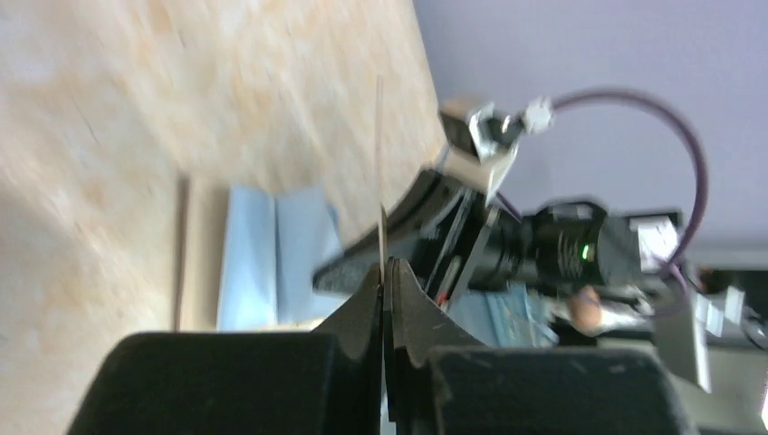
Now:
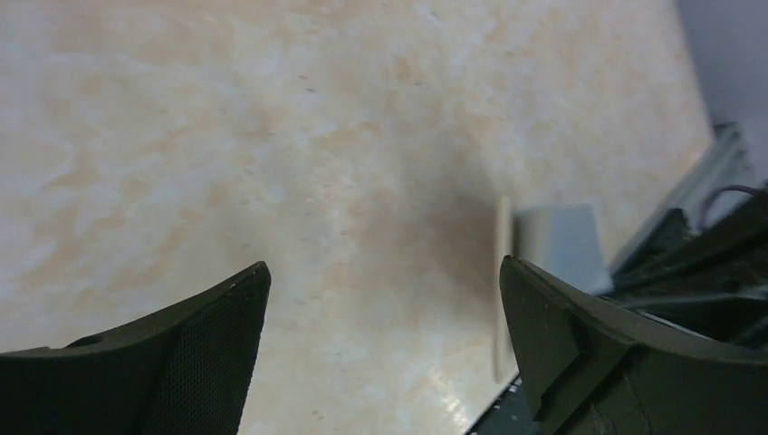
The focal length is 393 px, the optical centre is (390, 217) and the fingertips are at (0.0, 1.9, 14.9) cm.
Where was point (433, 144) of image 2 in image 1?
[205, 116]
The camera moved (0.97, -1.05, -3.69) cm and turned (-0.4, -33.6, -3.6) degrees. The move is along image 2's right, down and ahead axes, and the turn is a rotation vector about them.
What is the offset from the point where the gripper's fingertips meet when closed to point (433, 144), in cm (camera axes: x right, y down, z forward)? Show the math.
Same point in image 1: (205, 116)
Lens distortion: small
With the camera's turn undone = (205, 116) rotated by (0.4, 33.6, 3.6) degrees = (454, 118)
Parallax in y = 118 - 144 = -26 px
Pixels from centre = 118 - 217 = -99 px
Depth = (focal length × move down - pixels from centre × move ahead) / parallax = (393 × (-1.05) - (-99) × (-3.69)) / (-26) = (-412.65 - 365.31) / (-26) = -777.96 / (-26) = 29.9 cm
Right of the camera = (x - centre x) × depth / focal length = (433 - 390) × 29.9 / 393 = 3.3 cm
Down from the camera = (y - centre y) × depth / focal length = (144 - 217) × 29.9 / 393 = -5.6 cm
Offset = (right, down, depth) - fingertips = (3.3, -5.6, 29.9) - (0.0, 1.9, 14.9) = (3.3, -7.5, 15.0) cm
Between the fingers? no
